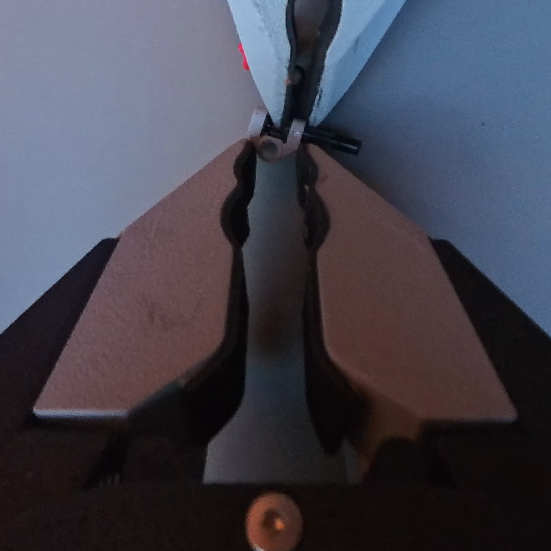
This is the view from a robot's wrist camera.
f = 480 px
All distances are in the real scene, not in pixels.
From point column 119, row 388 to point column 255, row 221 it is 0.087 metres.
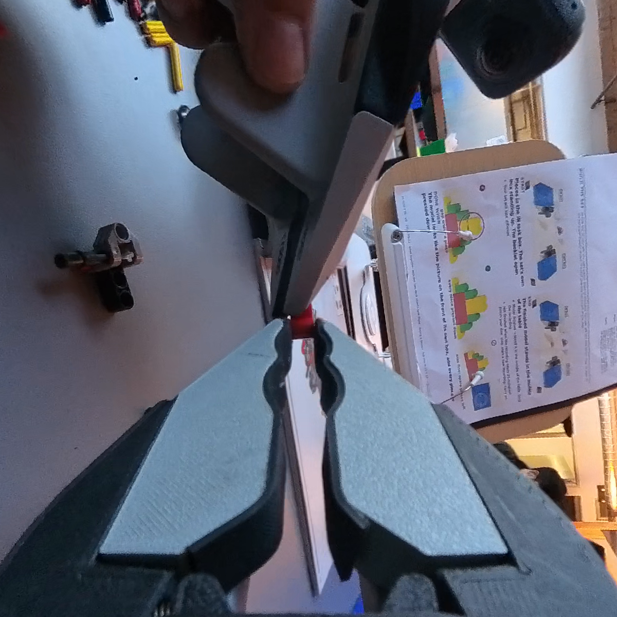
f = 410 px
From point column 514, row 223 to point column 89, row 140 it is 0.448 metres.
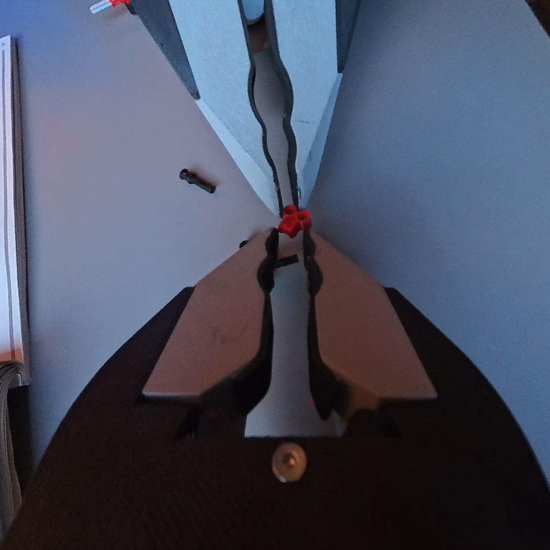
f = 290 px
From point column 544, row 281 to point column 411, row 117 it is 0.121 metres.
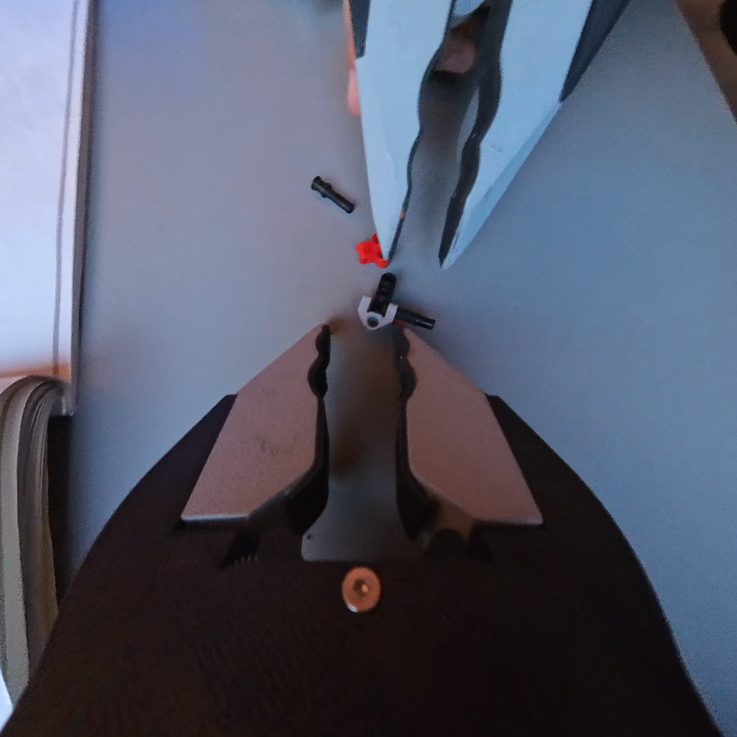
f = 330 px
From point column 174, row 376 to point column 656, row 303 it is 0.236 metres.
